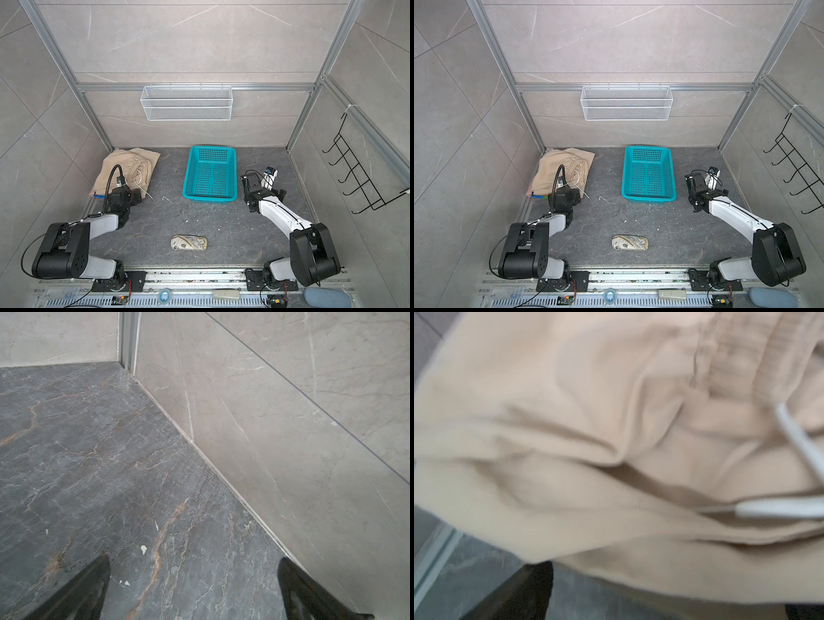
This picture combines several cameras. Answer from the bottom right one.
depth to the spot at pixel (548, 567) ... 10 cm
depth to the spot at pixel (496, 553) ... 20 cm
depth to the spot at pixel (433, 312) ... 24 cm
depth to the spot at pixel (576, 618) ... 17 cm
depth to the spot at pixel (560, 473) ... 10 cm
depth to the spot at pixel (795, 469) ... 7 cm
